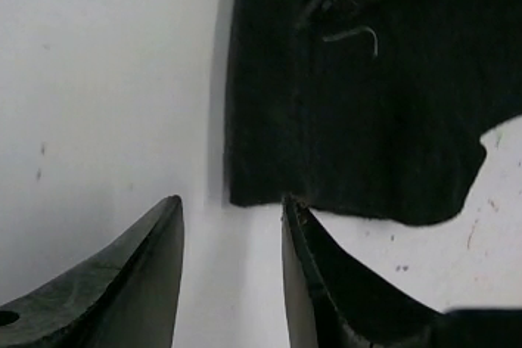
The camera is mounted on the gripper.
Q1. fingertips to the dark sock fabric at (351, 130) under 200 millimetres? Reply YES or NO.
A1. YES

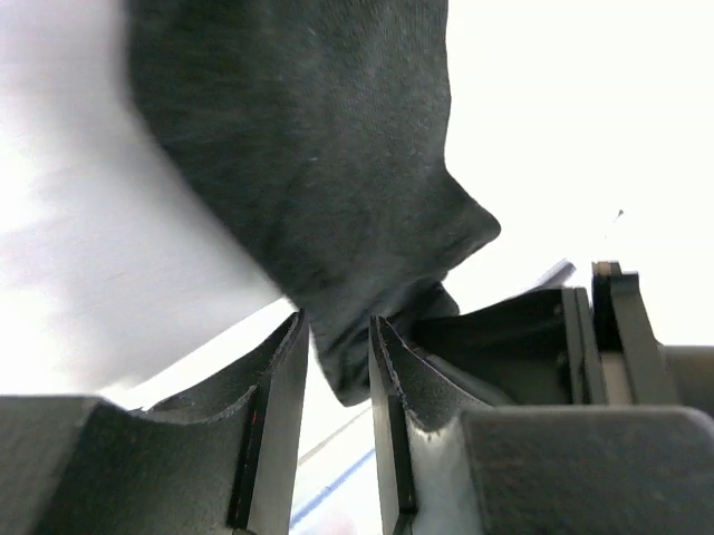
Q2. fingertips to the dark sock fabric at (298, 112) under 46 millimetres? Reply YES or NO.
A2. NO

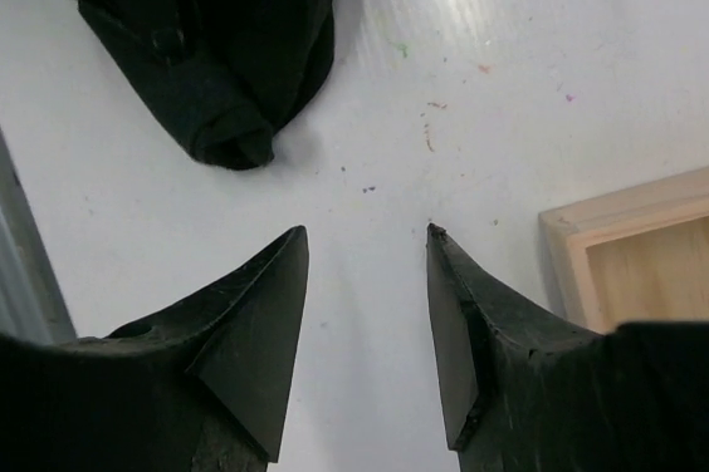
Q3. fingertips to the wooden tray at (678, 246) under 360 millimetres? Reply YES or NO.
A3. YES

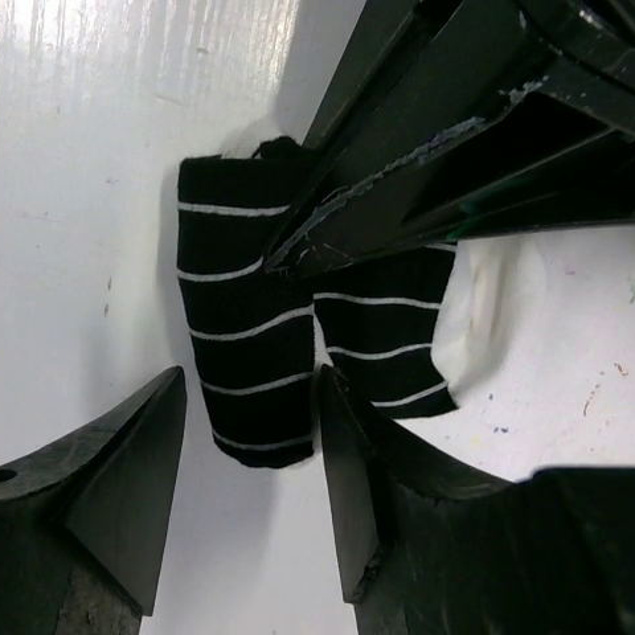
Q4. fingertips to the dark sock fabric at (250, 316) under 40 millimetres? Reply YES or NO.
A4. YES

